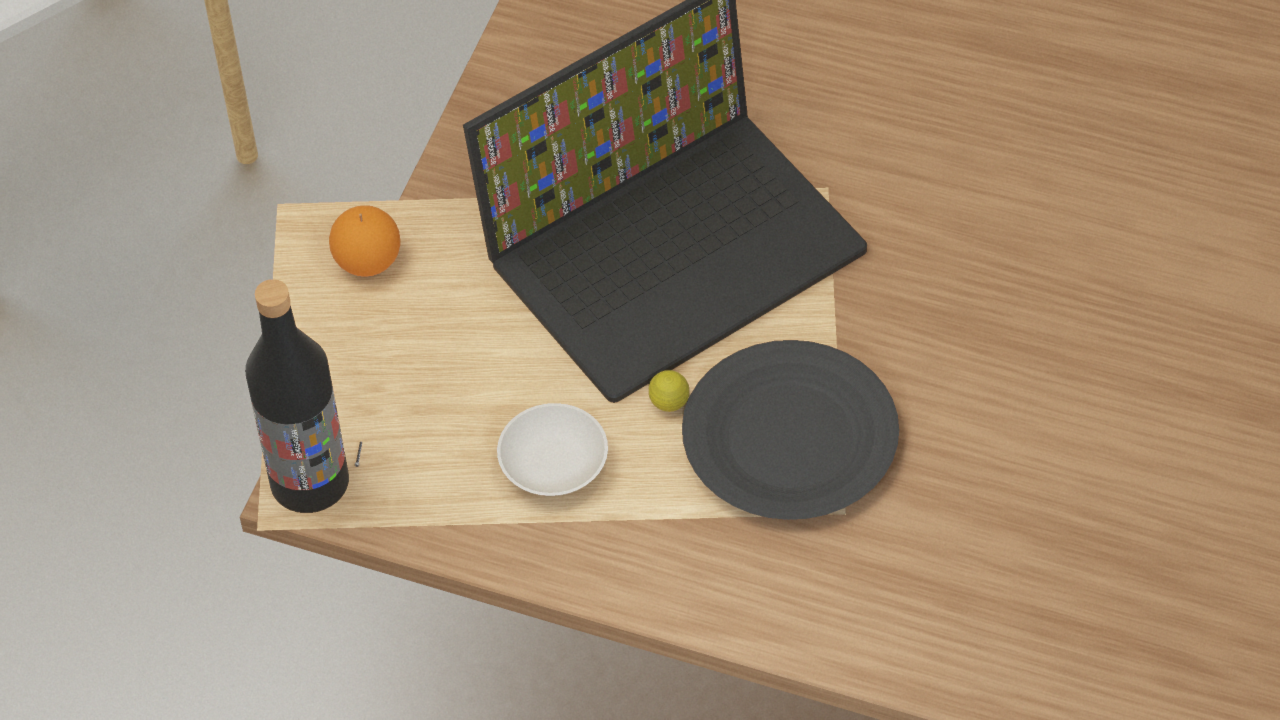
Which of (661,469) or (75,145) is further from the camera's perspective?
(75,145)

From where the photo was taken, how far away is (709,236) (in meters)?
3.47

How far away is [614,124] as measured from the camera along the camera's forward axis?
343.9cm

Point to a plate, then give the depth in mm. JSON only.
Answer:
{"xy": [790, 429], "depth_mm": 3341}

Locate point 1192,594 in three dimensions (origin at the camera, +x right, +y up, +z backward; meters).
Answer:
(0.511, -0.217, -3.225)

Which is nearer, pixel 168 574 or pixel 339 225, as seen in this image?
pixel 339 225

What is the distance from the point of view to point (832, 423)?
3.34 metres

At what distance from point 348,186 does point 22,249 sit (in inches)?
16.47

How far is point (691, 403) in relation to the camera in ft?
10.98

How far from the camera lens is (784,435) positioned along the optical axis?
333.8 cm

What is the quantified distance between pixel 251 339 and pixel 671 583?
1201mm

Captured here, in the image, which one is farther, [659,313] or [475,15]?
[475,15]

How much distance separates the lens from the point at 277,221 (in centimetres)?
351.3

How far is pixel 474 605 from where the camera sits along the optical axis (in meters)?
4.08

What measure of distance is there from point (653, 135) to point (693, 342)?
23.0 cm

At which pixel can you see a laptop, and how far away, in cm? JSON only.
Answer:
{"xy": [648, 201], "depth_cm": 349.6}

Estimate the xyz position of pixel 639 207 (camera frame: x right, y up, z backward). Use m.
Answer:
(-0.001, 0.153, -3.493)

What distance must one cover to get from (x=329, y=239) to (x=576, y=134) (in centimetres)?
26.7

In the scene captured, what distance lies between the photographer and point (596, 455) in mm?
3320
